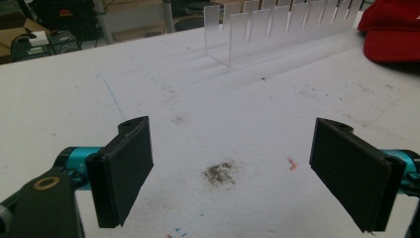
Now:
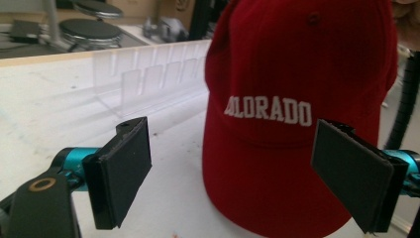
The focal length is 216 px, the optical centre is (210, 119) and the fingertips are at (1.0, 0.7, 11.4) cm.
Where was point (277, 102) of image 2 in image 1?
out of view
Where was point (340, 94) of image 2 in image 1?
out of view
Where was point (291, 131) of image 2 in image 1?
out of view
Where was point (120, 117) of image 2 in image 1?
[228, 66]
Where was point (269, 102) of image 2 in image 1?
out of view
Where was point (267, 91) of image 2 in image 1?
out of view
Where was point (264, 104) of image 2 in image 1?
out of view
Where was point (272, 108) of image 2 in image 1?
out of view
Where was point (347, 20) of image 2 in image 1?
out of view
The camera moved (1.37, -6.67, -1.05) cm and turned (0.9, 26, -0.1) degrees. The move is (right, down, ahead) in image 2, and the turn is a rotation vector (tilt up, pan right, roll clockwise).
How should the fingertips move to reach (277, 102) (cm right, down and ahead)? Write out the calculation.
Match in image 1: out of view, so can't triangulate
Depth ~ 16.6 cm
Right of the camera = (x - centre x) * depth / focal length = (277 - 210) * 16.6 / 216 = 5.1 cm
Down from the camera = (y - centre y) * depth / focal length = (102 - 119) * 16.6 / 216 = -1.3 cm
Offset = (right, down, depth) - fingertips = (5.1, -1.3, 16.6) - (1.0, 0.7, 11.4) = (4.1, -2.0, 5.2) cm
Is that point where the fingertips would close? no
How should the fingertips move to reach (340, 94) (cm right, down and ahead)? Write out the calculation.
Match in image 1: out of view, so can't triangulate
Depth ~ 15.2 cm
Right of the camera ~ 9.3 cm
Down from the camera ~ -1.7 cm
Offset = (right, down, depth) - fingertips = (9.3, -1.7, 15.2) - (1.0, 0.7, 11.4) = (8.3, -2.4, 3.8) cm
Is that point where the fingertips would close? no
